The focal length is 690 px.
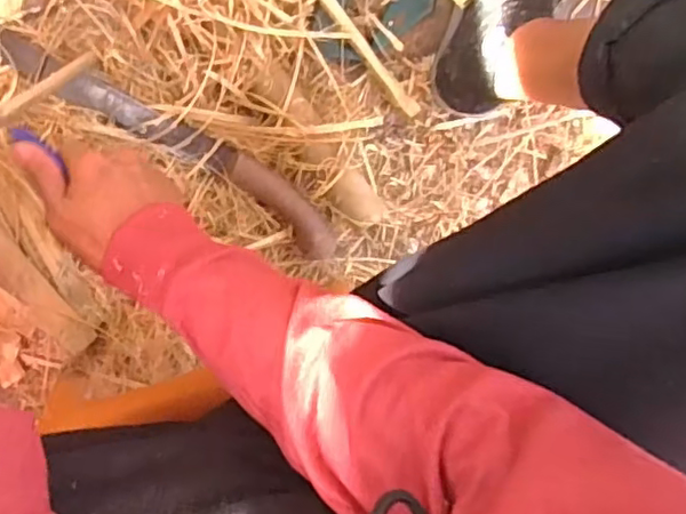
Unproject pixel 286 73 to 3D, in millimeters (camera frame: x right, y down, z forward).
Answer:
(-56, -177, 656)

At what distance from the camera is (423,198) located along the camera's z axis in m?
0.727

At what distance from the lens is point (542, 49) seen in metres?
0.552

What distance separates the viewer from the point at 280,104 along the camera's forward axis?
0.652m

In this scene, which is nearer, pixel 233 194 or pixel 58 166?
pixel 58 166

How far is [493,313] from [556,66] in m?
0.271

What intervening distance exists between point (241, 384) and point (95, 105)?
40.4 cm

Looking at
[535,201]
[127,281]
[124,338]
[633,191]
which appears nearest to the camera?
[633,191]

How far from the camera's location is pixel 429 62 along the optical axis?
2.287ft

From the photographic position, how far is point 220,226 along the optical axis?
27.34 inches

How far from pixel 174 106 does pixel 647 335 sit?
18.56 inches

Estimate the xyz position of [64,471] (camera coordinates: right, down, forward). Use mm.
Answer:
(-150, 115, 364)

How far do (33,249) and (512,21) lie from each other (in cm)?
48.1

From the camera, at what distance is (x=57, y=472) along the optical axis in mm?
362

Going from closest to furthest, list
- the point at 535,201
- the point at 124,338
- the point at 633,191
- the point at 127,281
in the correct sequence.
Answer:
the point at 633,191 < the point at 535,201 < the point at 127,281 < the point at 124,338

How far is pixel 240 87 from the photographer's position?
64.6 cm

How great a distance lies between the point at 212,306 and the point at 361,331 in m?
0.087

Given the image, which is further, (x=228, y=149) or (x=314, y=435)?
(x=228, y=149)

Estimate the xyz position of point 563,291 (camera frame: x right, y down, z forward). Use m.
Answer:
(0.098, 0.015, 0.341)

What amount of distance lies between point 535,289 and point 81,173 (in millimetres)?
280

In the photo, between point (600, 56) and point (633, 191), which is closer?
point (633, 191)

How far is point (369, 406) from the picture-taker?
337mm

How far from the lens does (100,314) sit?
642mm
